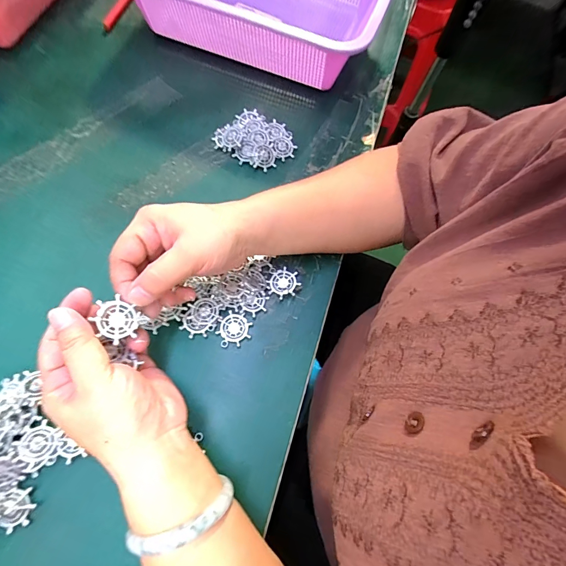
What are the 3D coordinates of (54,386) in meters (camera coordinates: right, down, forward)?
(-0.142, 0.065, 0.216)

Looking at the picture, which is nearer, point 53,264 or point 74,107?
point 53,264

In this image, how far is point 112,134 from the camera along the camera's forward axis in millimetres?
385

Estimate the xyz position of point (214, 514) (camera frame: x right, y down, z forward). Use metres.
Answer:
(-0.041, 0.140, 0.210)

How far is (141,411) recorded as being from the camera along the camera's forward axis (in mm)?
209

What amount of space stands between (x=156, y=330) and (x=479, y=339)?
0.253 meters

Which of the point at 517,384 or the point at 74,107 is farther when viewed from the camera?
the point at 74,107

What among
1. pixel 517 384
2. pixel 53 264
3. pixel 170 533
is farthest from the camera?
pixel 53 264

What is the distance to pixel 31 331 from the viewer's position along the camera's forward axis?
1.022ft

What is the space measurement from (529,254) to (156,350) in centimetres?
28.7

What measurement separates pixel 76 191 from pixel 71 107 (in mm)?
108

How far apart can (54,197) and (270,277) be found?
0.239m

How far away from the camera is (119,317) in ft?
0.789

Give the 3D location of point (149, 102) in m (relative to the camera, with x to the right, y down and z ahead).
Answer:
(-0.157, -0.211, 0.405)

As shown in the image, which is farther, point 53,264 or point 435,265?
point 53,264

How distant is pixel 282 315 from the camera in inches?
13.05

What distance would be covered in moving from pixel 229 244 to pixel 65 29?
41.5 centimetres

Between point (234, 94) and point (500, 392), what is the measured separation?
1.338 feet

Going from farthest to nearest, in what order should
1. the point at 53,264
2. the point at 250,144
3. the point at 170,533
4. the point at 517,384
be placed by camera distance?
the point at 250,144
the point at 53,264
the point at 170,533
the point at 517,384

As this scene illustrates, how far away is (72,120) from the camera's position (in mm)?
385

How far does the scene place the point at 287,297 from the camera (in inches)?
13.27

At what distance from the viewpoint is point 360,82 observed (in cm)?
44.5

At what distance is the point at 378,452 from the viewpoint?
0.209 meters
